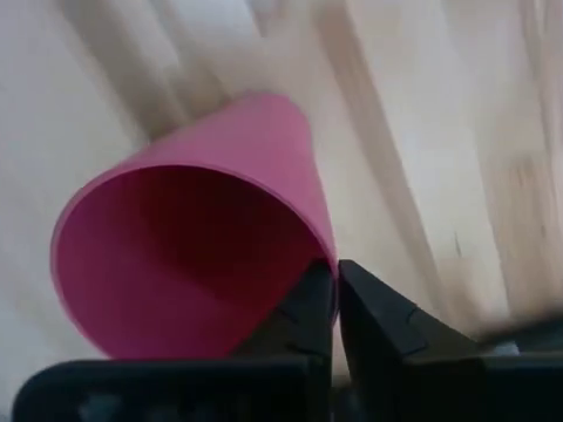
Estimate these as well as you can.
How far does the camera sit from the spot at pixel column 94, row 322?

around 109 mm

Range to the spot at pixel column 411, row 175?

around 235 mm

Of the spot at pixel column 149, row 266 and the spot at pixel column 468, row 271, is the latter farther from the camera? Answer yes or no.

yes

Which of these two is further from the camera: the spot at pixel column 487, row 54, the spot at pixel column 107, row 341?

the spot at pixel column 487, row 54

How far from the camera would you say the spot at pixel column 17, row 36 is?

around 199 mm

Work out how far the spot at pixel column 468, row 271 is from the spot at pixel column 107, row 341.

around 249 mm

